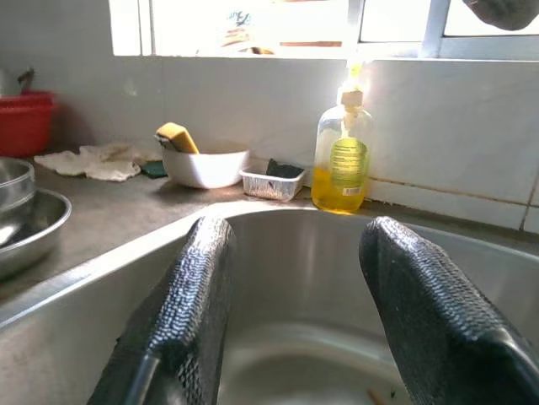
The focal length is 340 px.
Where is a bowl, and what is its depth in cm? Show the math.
Location: (210, 169)
Edges: (163, 164), (247, 164)
Apparent size = 247 - 163 = 84 px
Physical size ~ 11.8 cm
Distance from the camera = focal length * physical size / apparent size = 340 * 11.8 / 84 = 47.8 cm
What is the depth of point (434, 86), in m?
0.406
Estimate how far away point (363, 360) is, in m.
0.439
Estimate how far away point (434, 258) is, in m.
0.072
